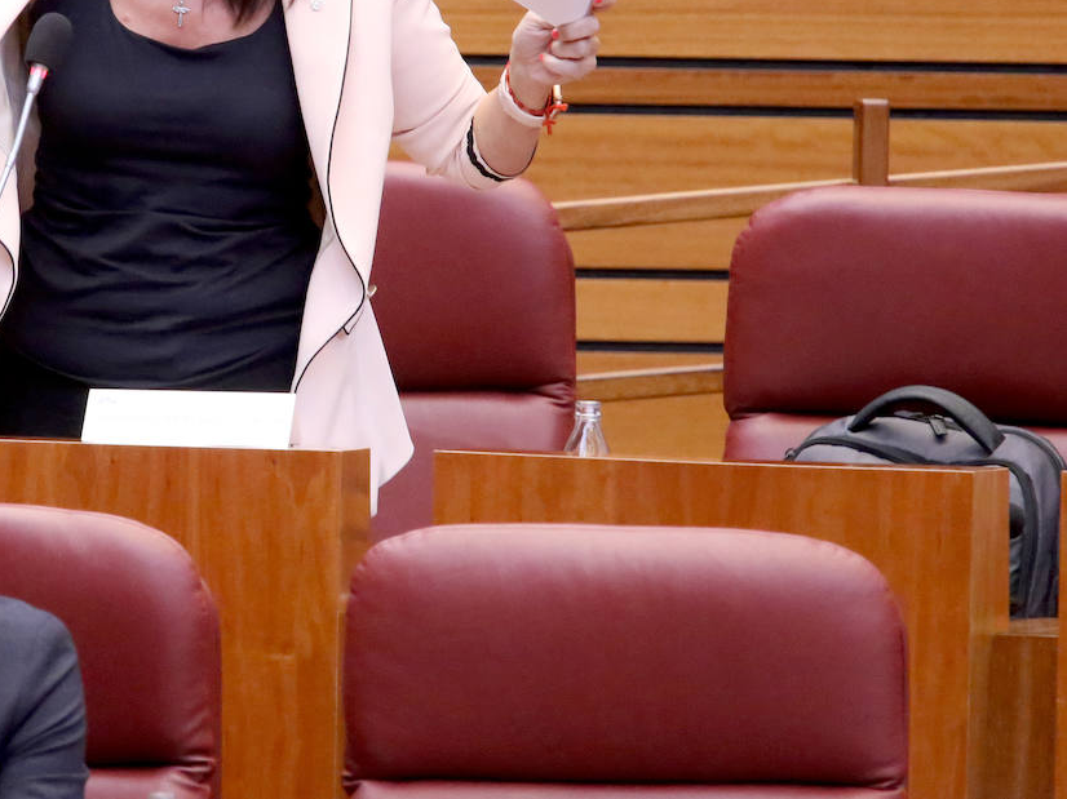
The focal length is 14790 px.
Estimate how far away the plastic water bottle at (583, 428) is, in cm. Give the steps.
Edge pixels: (586, 400), (586, 457)
Actual span ~ 5.8 cm
Apparent span = 457 - 400 = 57 px
Depth = focal length * actual span / apparent span = 14790 * 5.8 / 57 = 1504.9 cm
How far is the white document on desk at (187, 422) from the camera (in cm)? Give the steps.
Edge pixels: (83, 417), (292, 421)
Actual span ~ 20.7 cm
Apparent span = sqrt((292 - 83)**2 + (421 - 417)**2) = 209 px
Depth = focal length * actual span / apparent span = 14790 * 20.7 / 209 = 1464.8 cm
